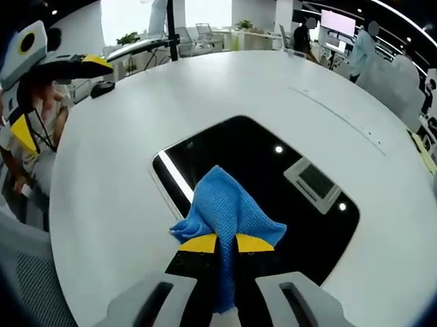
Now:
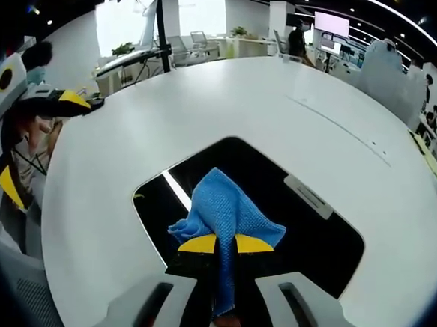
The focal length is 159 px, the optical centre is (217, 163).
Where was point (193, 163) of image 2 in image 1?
[203, 138]
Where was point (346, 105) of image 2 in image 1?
[346, 100]
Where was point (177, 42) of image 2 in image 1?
[182, 33]
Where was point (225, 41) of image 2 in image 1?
[230, 34]
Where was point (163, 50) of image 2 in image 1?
[172, 40]
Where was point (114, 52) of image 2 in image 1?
[119, 41]
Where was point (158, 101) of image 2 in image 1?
[167, 86]
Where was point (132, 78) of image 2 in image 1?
[136, 68]
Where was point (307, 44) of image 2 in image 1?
[313, 41]
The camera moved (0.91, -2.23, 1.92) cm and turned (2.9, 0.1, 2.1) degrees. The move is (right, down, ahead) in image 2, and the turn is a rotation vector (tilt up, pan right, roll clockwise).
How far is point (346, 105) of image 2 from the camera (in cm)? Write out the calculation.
In image 1: (346, 100)
Lens distortion: too large to triangulate
Depth ≈ 33.3 cm
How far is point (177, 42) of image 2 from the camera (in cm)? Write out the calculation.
In image 1: (182, 33)
Lens distortion: too large to triangulate
Depth ≈ 211.7 cm
